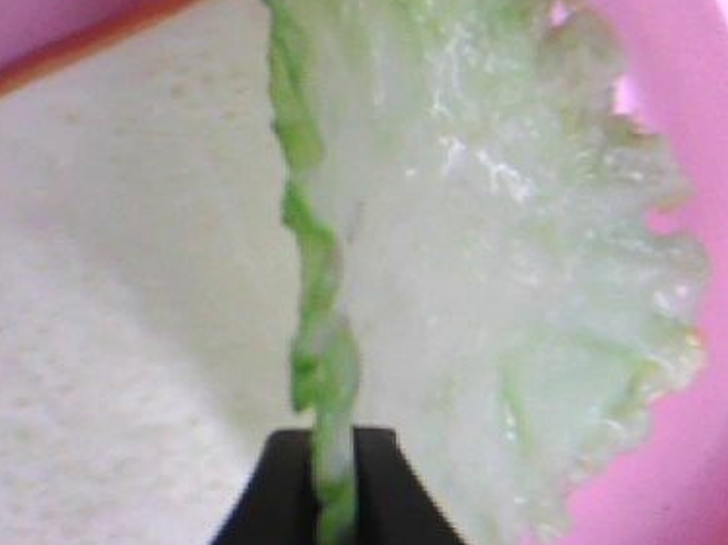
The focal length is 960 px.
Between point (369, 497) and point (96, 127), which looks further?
point (96, 127)

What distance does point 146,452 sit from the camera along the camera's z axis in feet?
0.51

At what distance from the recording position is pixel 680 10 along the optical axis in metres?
0.18

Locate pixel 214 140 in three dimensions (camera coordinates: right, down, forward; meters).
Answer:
(-0.023, -0.020, 0.143)

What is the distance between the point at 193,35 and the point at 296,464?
0.222 feet

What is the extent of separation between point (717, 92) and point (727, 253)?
32 mm

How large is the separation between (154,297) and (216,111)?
0.03 meters

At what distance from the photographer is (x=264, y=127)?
0.14 m

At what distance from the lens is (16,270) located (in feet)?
0.46

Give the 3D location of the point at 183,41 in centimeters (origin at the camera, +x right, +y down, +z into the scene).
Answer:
(-2.7, -3.4, 14.0)

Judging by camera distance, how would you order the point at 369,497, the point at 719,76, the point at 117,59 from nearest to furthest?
the point at 369,497, the point at 117,59, the point at 719,76

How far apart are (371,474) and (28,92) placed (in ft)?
0.25

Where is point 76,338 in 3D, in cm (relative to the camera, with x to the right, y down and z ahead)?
(-4.4, 1.0, 14.5)

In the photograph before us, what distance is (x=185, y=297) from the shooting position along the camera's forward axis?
0.15 metres

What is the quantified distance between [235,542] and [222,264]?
0.06 metres

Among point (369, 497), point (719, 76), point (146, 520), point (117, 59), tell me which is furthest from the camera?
point (719, 76)

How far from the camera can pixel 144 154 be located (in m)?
0.14

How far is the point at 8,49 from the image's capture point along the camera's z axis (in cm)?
14.5

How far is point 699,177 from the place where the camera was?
0.616 ft

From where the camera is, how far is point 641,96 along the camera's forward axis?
181 millimetres

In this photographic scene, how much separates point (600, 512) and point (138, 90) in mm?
129

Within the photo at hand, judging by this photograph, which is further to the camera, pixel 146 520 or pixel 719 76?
pixel 719 76

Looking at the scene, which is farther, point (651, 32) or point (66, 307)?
point (651, 32)
